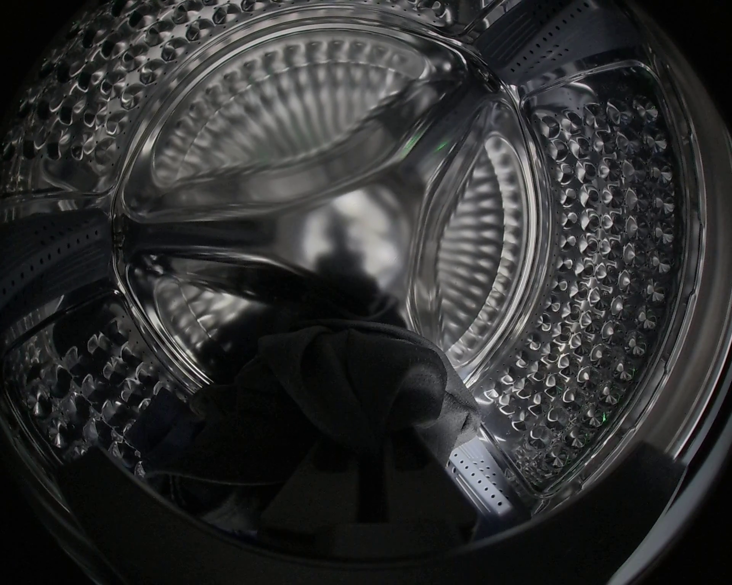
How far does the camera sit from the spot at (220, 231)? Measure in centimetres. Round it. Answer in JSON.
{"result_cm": 13}
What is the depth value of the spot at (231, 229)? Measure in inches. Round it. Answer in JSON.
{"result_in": 5}
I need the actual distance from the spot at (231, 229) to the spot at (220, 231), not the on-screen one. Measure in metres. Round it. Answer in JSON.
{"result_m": 0.01}
